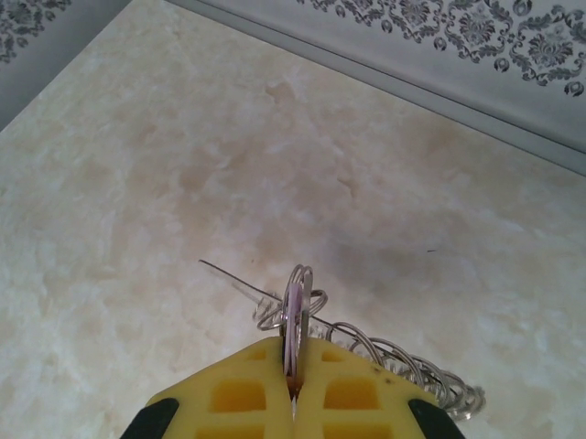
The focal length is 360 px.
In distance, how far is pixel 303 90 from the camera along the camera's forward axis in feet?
1.377

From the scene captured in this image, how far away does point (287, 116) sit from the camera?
0.411 metres

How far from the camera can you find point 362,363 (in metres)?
0.076

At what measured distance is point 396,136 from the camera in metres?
0.365

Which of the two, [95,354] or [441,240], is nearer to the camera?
[441,240]

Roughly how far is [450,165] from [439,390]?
19.8cm

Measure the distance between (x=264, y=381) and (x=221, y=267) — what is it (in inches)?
11.75

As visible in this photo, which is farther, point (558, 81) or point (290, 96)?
point (290, 96)

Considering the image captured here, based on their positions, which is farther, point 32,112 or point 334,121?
point 32,112

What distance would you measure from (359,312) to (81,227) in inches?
13.44

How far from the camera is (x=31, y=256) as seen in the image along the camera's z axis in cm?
43.2

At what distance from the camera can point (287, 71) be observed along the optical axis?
0.437 metres

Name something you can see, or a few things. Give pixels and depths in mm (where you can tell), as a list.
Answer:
- keyring [384, 356]
- key [293, 320]: 73 mm

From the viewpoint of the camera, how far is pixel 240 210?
0.379 meters

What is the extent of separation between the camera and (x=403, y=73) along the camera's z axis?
396mm

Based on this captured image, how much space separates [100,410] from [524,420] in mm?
357

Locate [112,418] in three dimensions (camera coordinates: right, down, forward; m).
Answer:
(-0.168, 0.181, 0.330)

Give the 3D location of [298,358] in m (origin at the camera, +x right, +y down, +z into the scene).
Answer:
(0.001, 0.028, 0.073)
